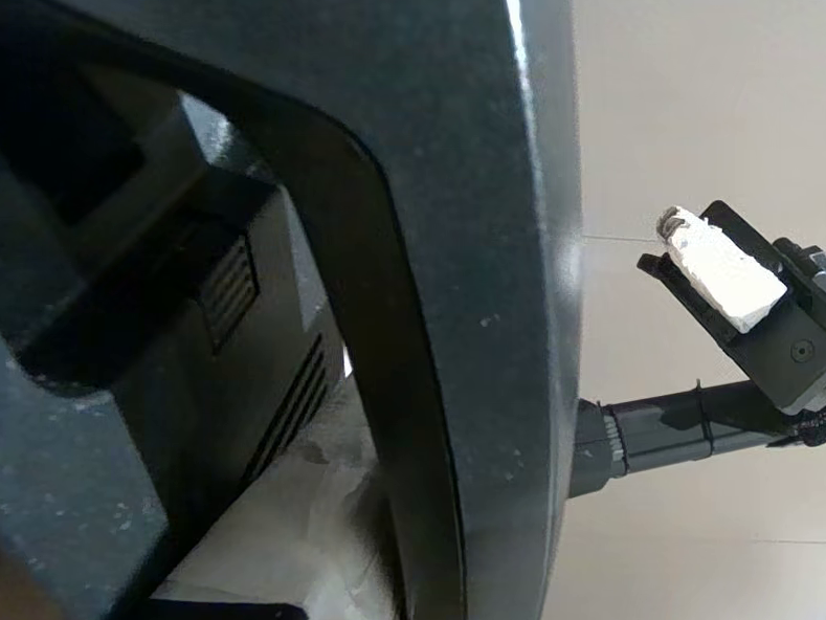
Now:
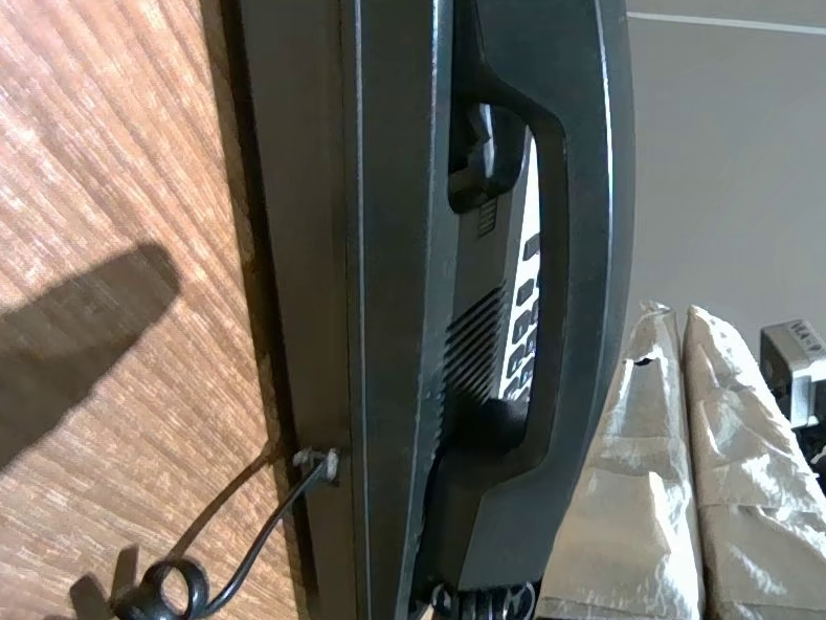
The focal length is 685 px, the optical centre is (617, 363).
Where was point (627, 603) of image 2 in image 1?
moved
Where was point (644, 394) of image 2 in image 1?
moved
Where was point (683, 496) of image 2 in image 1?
moved
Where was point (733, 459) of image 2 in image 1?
moved
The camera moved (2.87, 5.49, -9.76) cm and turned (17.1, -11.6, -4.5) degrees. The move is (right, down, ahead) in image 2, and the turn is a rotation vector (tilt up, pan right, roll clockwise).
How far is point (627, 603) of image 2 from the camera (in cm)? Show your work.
Match in image 1: it moved, so can't triangulate
Depth by eye ≈ 7.0 cm
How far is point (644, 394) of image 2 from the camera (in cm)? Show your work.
Match in image 1: it moved, so can't triangulate
Depth by eye ≈ 10.2 cm
